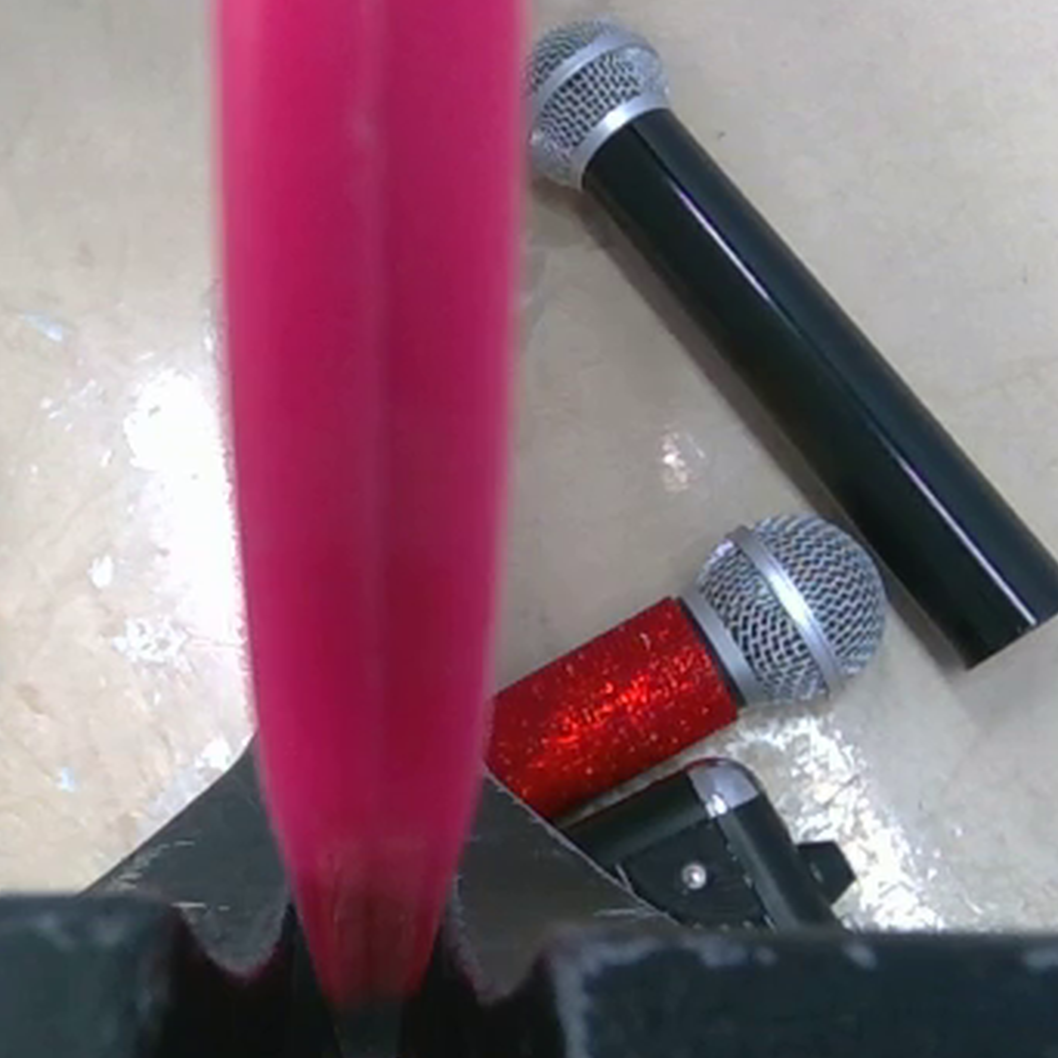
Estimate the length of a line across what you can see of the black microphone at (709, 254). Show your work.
Physical span ≈ 22.0 cm
Opposite edges: (542, 43), (1013, 638)
Apparent span = √((1013 - 542)² + (638 - 43)²) = 759 px
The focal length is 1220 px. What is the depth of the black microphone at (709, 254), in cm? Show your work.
Distance = focal length · physical span / apparent span = 1220 · 22.0 / 759 = 35.4 cm
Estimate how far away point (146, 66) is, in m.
0.468
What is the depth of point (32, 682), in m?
0.414
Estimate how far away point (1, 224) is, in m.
0.468
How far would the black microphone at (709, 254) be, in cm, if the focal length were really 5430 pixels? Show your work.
Distance = focal length · physical span / apparent span = 5430 · 22.0 / 759 = 157.4 cm
